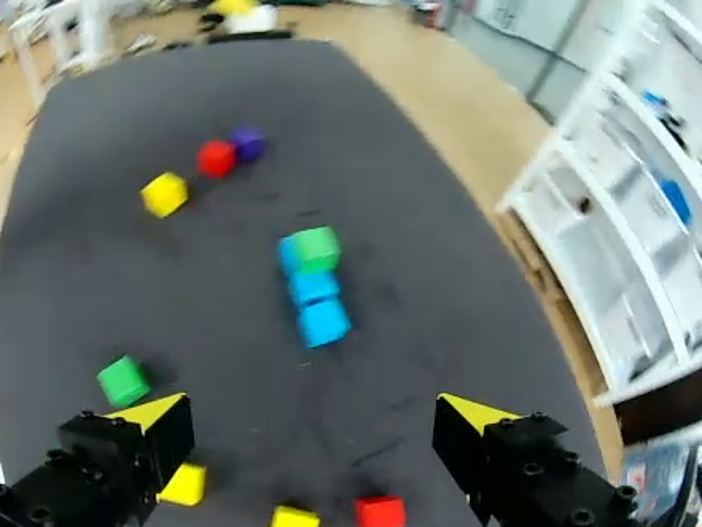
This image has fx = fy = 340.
Which one is closer to the lens, pixel [570, 252] or pixel [510, 179], in this image?
a: pixel [510, 179] b: pixel [570, 252]
b
Which one is closer to the lens, pixel [134, 250] or pixel [304, 526], in this image?
a: pixel [304, 526] b: pixel [134, 250]
a
Which one is closer to the lens, pixel [158, 451] or pixel [457, 56], in this image?
a: pixel [457, 56] b: pixel [158, 451]
b
What's the depth of pixel [471, 260] in this frame?
a: 41.9 centimeters b: 117.6 centimeters c: 70.2 centimeters
a
